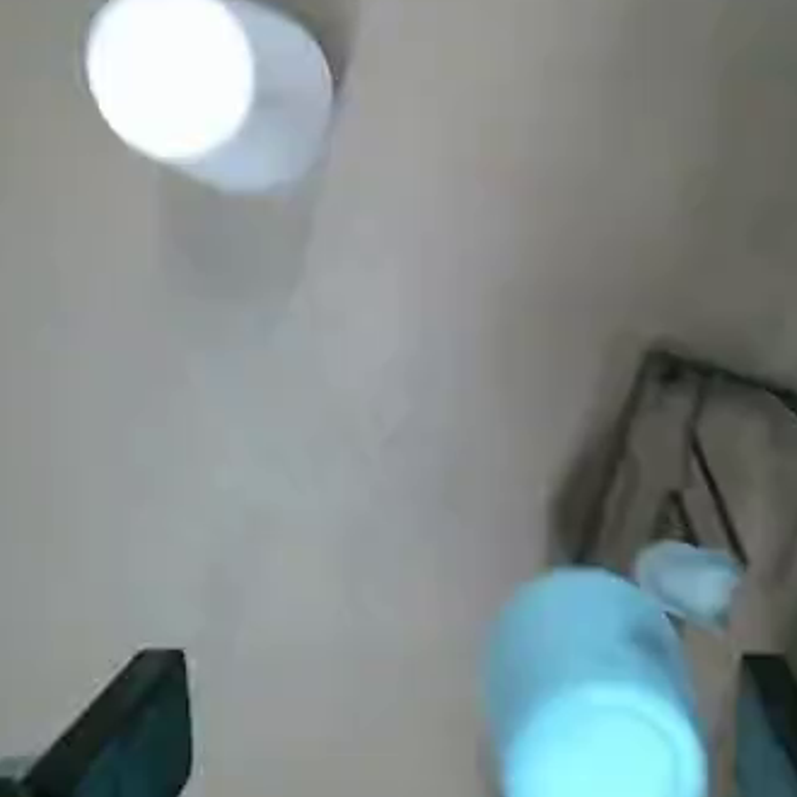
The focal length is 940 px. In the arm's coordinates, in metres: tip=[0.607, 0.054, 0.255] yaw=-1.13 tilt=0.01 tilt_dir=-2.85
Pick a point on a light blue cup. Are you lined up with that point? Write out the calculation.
Light blue cup: at (592, 723)
Where the gripper would land: (510, 399)
Error right in the image: about 0.022 m
Error up in the image: about -0.026 m
Image right, in the arm's axes = (cos(yaw), sin(yaw)) = (cos(-1.13), sin(-1.13)) = (0.427, -0.904)
Image up, in the arm's axes = (-sin(yaw), cos(yaw)) = (0.904, 0.427)
Move = error right * image right + error up * image up = 0.022 * (0.427, -0.904) + (-0.026) * (0.904, 0.427) = (-0.014, -0.031) m
New position = tip + move = (0.607, 0.054) + (-0.014, -0.031) = (0.593, 0.023) m
Distance to move = sqrt((-0.014)^2 + (-0.031)^2) = 0.034 m
Lined up (within 0.02 m)? 0.034 >= 0.02, so no
